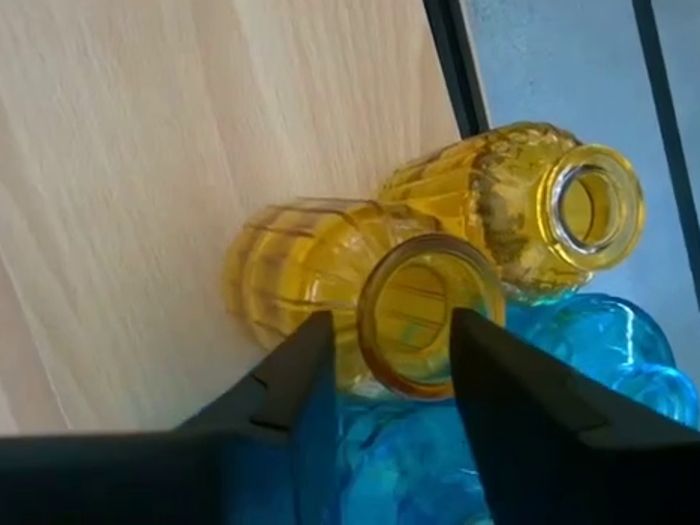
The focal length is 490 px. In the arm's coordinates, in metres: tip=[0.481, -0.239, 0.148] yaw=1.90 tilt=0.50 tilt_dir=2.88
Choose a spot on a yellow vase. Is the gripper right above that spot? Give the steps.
Yellow vase: pixel (352, 257)
Going straight down, the gripper lands at: (390, 340)
Offset right in the picture: about -0.005 m
Offset up in the picture: about 0.020 m
Picture right, in the arm's axes = (cos(yaw), sin(yaw)) = (cos(1.90), sin(1.90)) = (-0.323, 0.946)
Picture up, in the arm's axes = (-sin(yaw), cos(yaw)) = (-0.946, -0.323)
Move = offset right * picture right + offset up * picture up = -0.005 * (-0.323, 0.946) + 0.020 * (-0.946, -0.323) = (-0.017, -0.011) m
New position = tip + move = (0.481, -0.239) + (-0.017, -0.011) = (0.464, -0.250) m
Distance to move = sqrt((-0.017)^2 + (-0.011)^2) = 0.02025 m
Lined up (within 0.02 m)? 0.02025 >= 0.02, so no
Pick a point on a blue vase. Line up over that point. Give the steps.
Blue vase: pixel (592, 329)
Going straight down, the gripper lands at: (390, 340)
Offset right in the picture: about 0.080 m
Offset up in the picture: about -0.002 m
Picture right, in the arm's axes = (cos(yaw), sin(yaw)) = (cos(1.90), sin(1.90)) = (-0.323, 0.946)
Picture up, in the arm's axes = (-sin(yaw), cos(yaw)) = (-0.946, -0.323)
Move = offset right * picture right + offset up * picture up = 0.080 * (-0.323, 0.946) + (-0.002) * (-0.946, -0.323) = (-0.024, 0.076) m
New position = tip + move = (0.481, -0.239) + (-0.024, 0.076) = (0.457, -0.163) m
Distance to move = sqrt((-0.024)^2 + 0.076^2) = 0.080 m
Lined up before moving (within 0.02 m)? 0.080 >= 0.02, so no
